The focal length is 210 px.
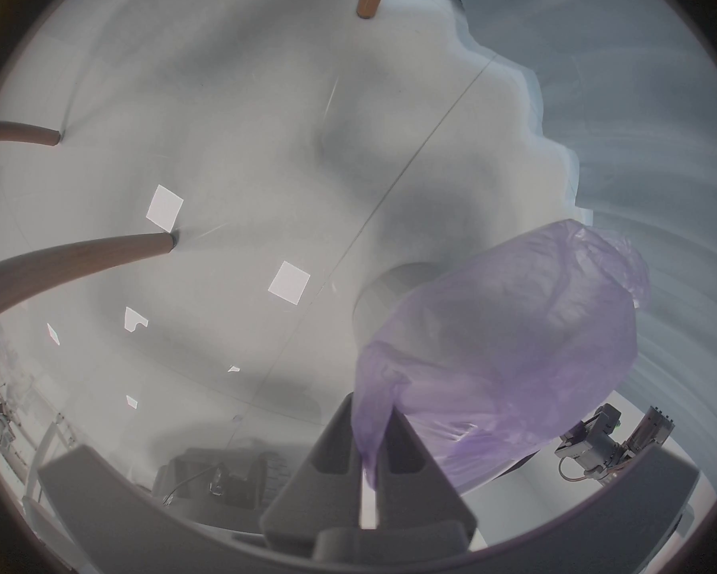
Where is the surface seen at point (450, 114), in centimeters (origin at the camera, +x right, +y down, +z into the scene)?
(13.3, -25.3, 23.0)

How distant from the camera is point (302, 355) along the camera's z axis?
32.0 cm

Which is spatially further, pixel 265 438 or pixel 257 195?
pixel 265 438

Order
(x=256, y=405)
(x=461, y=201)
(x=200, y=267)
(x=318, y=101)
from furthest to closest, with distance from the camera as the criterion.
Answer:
(x=256, y=405), (x=461, y=201), (x=200, y=267), (x=318, y=101)

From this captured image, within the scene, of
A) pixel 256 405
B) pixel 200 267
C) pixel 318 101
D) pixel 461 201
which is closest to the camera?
pixel 318 101

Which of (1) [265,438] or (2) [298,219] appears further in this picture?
(1) [265,438]

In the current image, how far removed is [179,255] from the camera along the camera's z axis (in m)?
0.225

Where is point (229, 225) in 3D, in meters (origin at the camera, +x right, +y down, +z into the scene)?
(-0.163, -0.076, 0.230)

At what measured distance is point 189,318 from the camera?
25.6cm

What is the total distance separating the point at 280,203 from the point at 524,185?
42.2 cm

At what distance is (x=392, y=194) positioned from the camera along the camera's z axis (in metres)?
0.261

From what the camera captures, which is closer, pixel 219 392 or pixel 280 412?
pixel 219 392

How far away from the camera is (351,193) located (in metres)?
0.250

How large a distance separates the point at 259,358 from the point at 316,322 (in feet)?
0.376

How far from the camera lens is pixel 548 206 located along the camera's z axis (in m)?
0.326

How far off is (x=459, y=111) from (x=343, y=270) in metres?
0.298

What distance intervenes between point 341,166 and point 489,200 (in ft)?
0.818

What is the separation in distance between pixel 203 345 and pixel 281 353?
128 mm

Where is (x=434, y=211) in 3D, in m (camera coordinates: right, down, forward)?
(0.111, -0.110, 0.282)

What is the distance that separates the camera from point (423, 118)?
0.227m

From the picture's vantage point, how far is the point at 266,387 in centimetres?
32.8

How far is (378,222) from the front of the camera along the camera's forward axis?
271mm

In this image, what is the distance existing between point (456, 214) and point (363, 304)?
19.9cm
